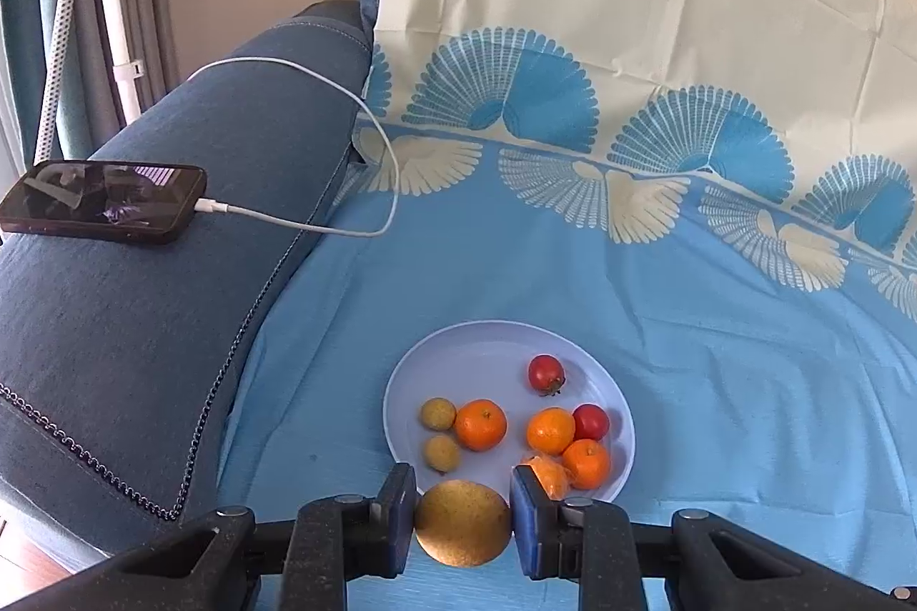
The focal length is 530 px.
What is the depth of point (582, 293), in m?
0.542
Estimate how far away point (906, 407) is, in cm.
48.7
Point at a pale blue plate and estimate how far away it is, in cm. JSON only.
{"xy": [481, 343], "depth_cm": 46.4}
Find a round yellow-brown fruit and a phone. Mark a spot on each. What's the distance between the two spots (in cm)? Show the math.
Round yellow-brown fruit: at (461, 523), depth ≈ 12.9 cm
Phone: at (102, 201), depth ≈ 29.4 cm
Gap across the image ≈ 28.7 cm
Depth gap = 29.4 − 12.9 = 16.5 cm
Distance = √(gap across the image² + depth gap²) = √(28.7² + 16.5²) = 33.1 cm
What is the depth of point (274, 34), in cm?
57.4
